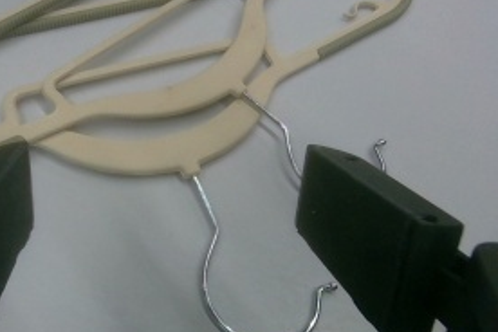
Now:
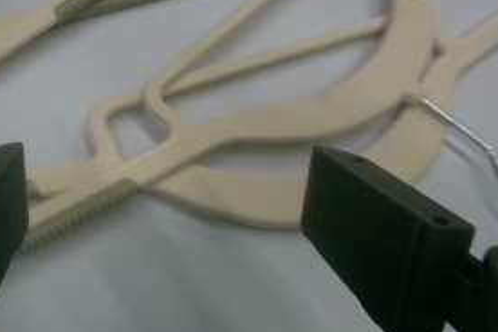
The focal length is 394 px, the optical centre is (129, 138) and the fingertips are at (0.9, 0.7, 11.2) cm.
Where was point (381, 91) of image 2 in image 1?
[212, 86]
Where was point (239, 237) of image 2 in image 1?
[92, 179]
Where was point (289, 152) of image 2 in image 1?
[141, 125]
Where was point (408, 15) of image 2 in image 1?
[246, 38]
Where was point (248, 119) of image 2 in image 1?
[110, 101]
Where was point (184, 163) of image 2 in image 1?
[61, 128]
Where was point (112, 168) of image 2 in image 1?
[10, 130]
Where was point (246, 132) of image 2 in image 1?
[108, 110]
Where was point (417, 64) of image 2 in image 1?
[244, 70]
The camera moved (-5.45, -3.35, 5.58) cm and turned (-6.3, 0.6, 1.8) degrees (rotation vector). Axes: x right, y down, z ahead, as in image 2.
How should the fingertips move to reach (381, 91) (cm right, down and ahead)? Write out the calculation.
Same point in image 1: (212, 86)
Lens distortion: small
With the camera's turn undone = (212, 86) rotated by (6.3, -0.6, -1.8) degrees = (207, 39)
Shift in x = 207 − 381 = -174 px
Pixels from centre = 207 − 129 = 78 px
Depth = (focal length × move right − pixels from centre × move ahead) / shift = (394 × (-5.45) − 78 × 5.58) / (-174) = (-2147.3 − 435.24) / (-174) = -2582.54 / (-174) = 14.8 cm
Right of the camera = (x − centre x) × depth / focal length = (381 − 129) × 14.8 / 394 = 9.5 cm
Down from the camera = (y − centre y) × depth / focal length = (91 − 138) × 14.8 / 394 = -1.8 cm
From the fingertips = (right, down, depth) − fingertips = (9.5, -1.8, 14.8) − (0.9, 0.7, 11.2) = (8.6, -2.5, 3.6) cm
If I closed now, would that point be between the fingertips? no
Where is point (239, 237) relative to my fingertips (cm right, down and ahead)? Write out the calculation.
Same point in image 1: (92, 179)
Lens distortion: small
With the camera's turn undone = (92, 179) rotated by (6.3, -0.6, -1.8) degrees = (89, 137)
Shift in x = 89 − 239 = -150 px
Pixels from centre = 89 − 129 = -40 px
Depth = (focal length × move right − pixels from centre × move ahead) / shift = (394 × (-5.45) − (-40) × 5.58) / (-150) = (-2147.3 − (-223.2)) / (-150) = -1924.1 / (-150) = 12.8 cm
Right of the camera = (x − centre x) × depth / focal length = (239 − 129) × 12.8 / 394 = 3.6 cm
Down from the camera = (y − centre y) × depth / focal length = (237 − 138) × 12.8 / 394 = 3.2 cm
From the fingertips = (right, down, depth) − fingertips = (3.6, 3.2, 12.8) − (0.9, 0.7, 11.2) = (2.7, 2.5, 1.6) cm
If I closed now, would that point be between the fingertips? no
